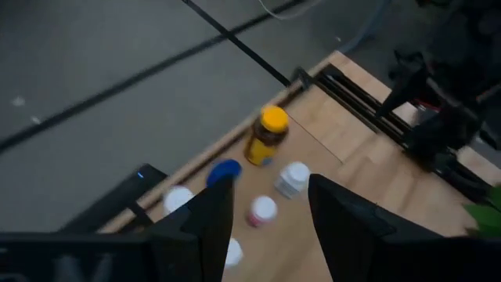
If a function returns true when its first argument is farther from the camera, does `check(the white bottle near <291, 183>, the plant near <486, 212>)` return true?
Yes
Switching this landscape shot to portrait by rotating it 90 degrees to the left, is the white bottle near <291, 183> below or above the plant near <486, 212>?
Below
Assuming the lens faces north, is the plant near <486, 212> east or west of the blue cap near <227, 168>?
East
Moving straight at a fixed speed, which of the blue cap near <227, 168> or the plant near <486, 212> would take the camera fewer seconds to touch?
The plant
